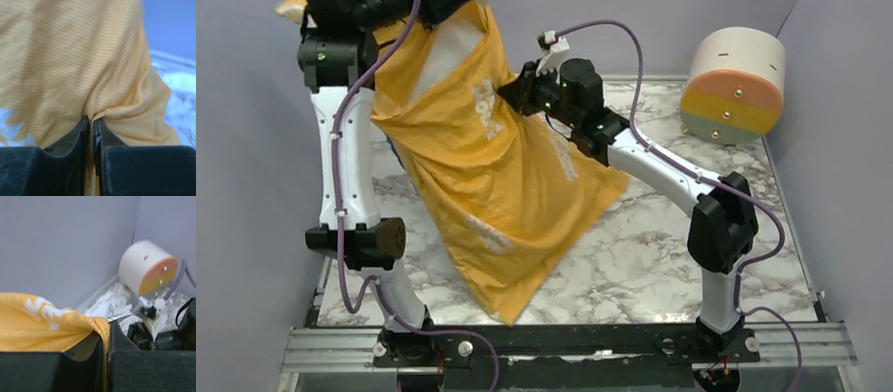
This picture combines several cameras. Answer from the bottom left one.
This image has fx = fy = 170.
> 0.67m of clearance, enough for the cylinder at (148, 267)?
Yes.
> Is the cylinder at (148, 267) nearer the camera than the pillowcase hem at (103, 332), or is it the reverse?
The pillowcase hem.
